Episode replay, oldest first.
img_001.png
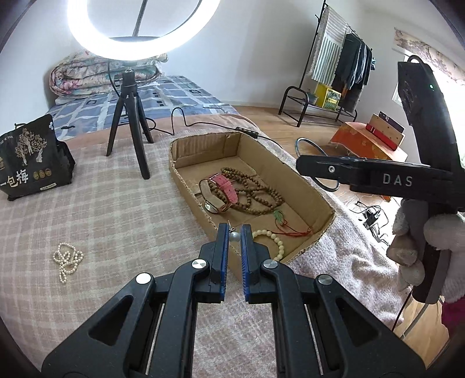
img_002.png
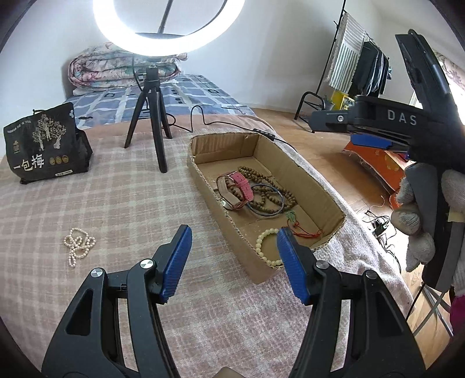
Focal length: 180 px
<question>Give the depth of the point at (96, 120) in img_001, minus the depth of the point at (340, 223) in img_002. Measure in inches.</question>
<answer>9.6in.</answer>
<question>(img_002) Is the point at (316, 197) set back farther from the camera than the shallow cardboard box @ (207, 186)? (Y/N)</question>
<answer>Y.</answer>
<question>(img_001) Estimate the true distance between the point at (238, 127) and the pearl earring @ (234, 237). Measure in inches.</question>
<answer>17.6in.</answer>
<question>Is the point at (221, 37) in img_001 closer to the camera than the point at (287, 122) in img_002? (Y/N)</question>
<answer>Y.</answer>
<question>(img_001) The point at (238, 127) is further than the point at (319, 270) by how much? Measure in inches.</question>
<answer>11.5in.</answer>
